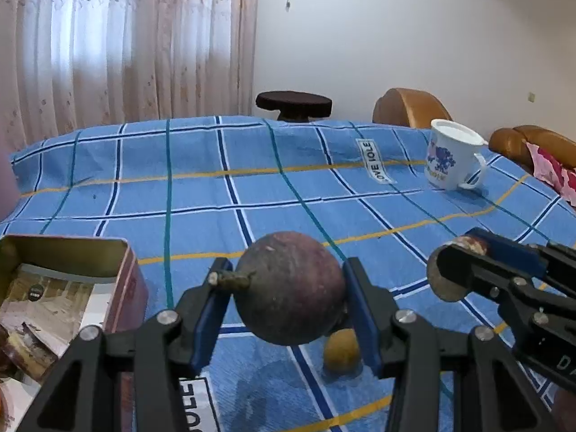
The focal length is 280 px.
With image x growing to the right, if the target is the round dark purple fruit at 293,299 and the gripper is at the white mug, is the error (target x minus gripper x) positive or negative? Negative.
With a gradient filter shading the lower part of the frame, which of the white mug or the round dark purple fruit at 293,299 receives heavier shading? The round dark purple fruit.
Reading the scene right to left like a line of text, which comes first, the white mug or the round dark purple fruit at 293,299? The white mug.
